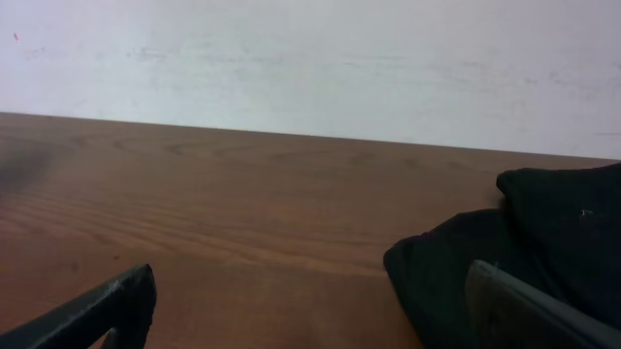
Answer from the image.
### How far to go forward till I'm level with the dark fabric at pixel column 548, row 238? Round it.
Still 8 inches.

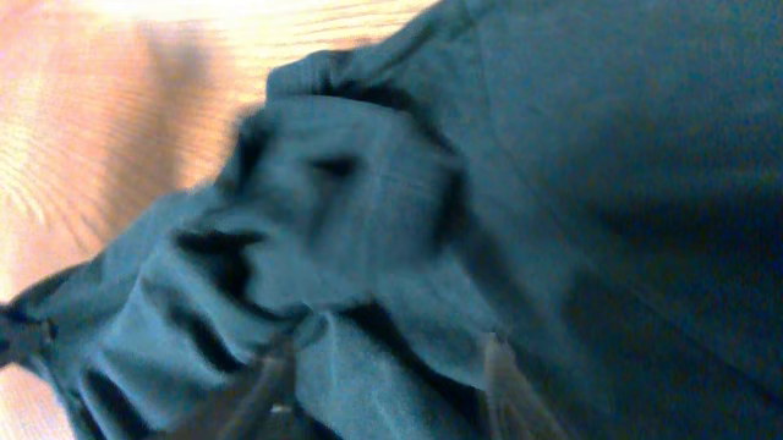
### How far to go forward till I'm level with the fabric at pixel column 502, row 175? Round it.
Still 2 inches.

